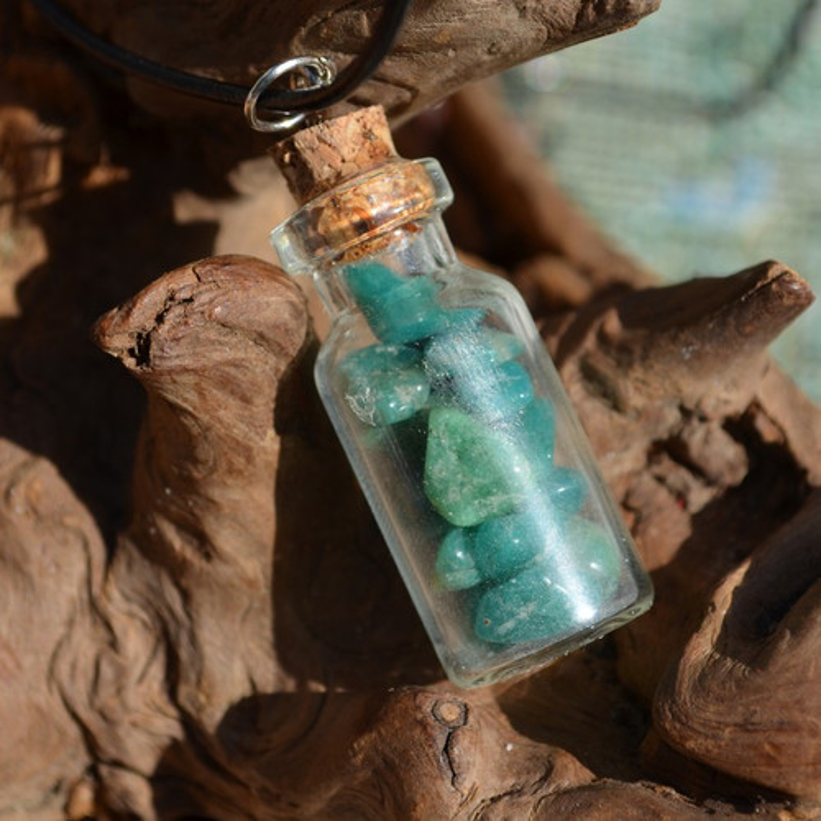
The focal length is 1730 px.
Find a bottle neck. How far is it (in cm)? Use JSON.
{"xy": [388, 258], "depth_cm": 11.2}
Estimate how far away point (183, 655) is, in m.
0.12
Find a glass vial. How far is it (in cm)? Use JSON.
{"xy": [460, 434], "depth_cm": 10.7}
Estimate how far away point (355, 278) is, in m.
0.11
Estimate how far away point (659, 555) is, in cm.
12.5
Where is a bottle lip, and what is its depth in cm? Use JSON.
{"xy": [360, 214], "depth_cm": 10.7}
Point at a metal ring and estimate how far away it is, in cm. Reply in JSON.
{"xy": [307, 69], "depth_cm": 11.3}
